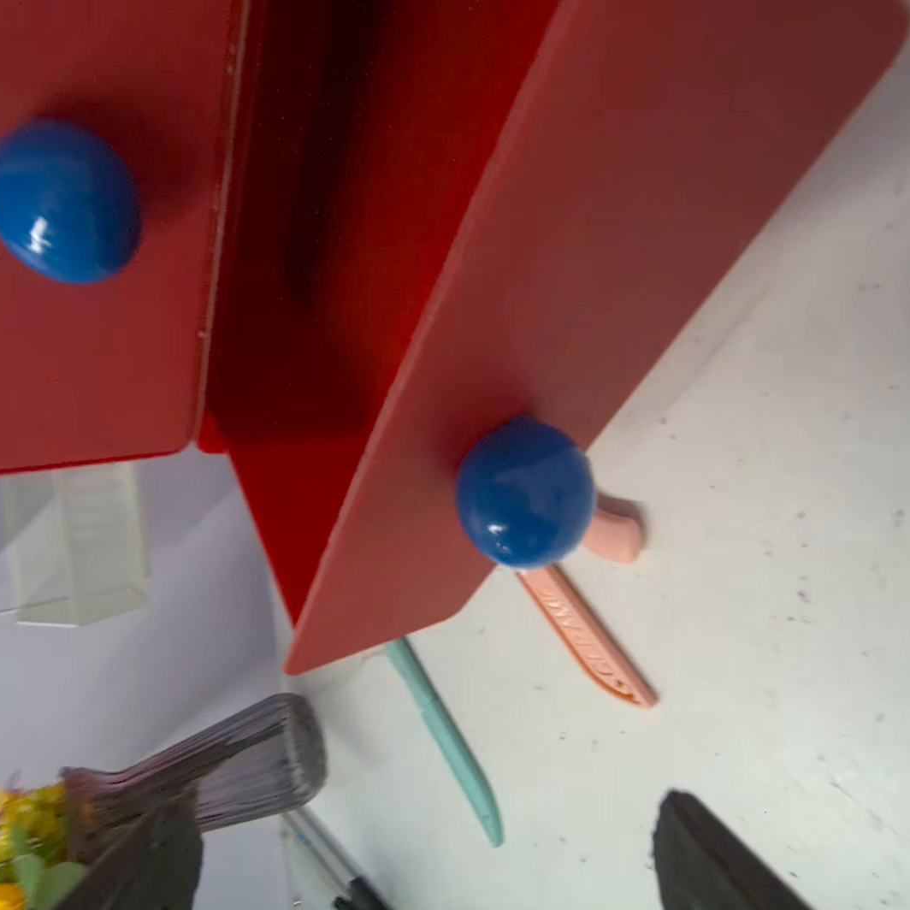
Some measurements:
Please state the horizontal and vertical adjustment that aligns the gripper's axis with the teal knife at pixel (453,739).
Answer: 2.0 cm right; 19.3 cm down
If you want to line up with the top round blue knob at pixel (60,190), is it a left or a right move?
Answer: Left
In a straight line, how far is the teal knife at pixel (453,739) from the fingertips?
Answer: 27.6 cm
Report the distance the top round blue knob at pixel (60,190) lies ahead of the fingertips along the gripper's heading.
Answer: 7.9 cm
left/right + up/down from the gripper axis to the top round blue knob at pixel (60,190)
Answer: 8.0 cm left; 8.9 cm up
